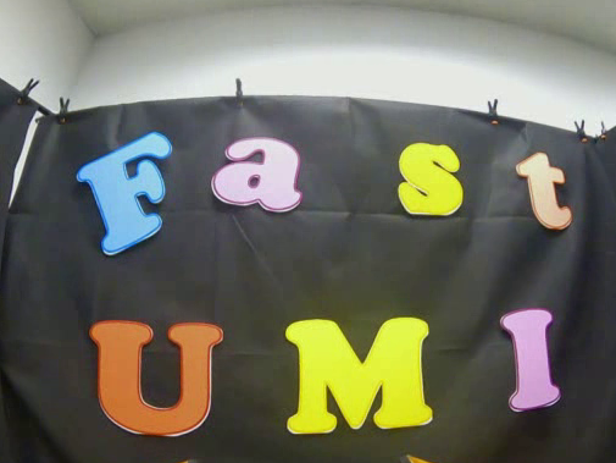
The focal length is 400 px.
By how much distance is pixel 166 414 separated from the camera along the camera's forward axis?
2.466 ft

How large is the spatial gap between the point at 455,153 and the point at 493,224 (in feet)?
0.976

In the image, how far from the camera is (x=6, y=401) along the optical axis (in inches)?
25.99

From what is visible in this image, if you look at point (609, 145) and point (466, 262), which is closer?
point (466, 262)

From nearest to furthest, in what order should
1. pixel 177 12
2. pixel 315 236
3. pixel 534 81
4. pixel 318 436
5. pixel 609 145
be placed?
pixel 318 436 < pixel 315 236 < pixel 609 145 < pixel 534 81 < pixel 177 12

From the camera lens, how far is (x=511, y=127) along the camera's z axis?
1.289 meters

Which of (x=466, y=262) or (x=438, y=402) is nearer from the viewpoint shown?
(x=438, y=402)

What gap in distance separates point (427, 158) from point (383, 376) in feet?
2.450

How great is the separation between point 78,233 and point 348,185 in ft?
2.501

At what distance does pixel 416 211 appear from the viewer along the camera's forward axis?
1.071 meters

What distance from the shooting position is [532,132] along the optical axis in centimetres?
128.4

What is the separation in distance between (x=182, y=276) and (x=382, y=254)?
51.4cm

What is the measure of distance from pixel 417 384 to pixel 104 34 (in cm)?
358.4

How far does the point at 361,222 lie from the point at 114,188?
0.705 metres

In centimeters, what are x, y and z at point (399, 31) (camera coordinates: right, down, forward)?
(57.6, -151.4, 220.1)

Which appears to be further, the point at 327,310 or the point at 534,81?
the point at 534,81

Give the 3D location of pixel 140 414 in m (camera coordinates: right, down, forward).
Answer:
(-0.389, 0.458, 0.740)

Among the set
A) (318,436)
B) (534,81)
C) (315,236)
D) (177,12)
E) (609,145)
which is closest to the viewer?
(318,436)

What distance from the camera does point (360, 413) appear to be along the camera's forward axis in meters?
0.812

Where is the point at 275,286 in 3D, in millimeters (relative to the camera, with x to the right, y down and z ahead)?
(-81, 151, 941)

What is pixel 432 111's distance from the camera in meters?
1.268

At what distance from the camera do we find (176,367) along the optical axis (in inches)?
32.08

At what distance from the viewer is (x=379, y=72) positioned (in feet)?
6.497
